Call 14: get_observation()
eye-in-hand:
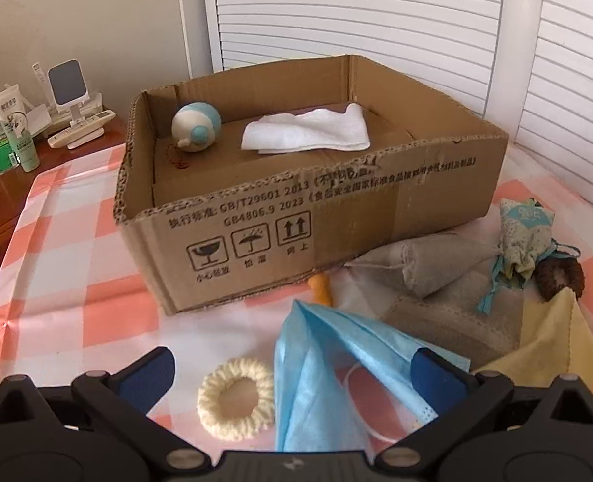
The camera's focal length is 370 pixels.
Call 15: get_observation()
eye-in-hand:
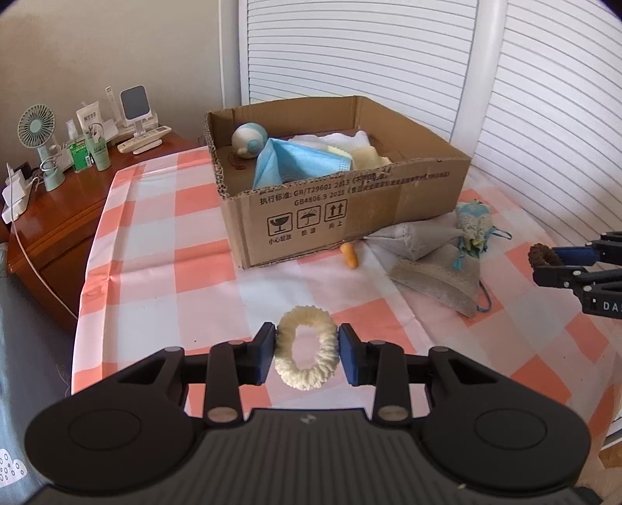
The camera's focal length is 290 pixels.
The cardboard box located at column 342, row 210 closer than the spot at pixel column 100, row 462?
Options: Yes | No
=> No
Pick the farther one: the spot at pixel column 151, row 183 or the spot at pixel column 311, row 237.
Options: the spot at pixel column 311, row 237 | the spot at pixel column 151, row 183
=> the spot at pixel column 151, row 183
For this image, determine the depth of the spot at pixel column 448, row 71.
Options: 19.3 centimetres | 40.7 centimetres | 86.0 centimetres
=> 40.7 centimetres
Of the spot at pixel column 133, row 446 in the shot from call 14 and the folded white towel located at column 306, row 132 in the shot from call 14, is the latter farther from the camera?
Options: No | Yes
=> Yes
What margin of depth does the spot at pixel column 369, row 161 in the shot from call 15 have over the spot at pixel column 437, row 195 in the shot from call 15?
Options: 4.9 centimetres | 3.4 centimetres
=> 4.9 centimetres
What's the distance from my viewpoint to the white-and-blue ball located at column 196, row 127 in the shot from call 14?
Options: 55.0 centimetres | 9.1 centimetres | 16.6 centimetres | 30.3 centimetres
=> 30.3 centimetres
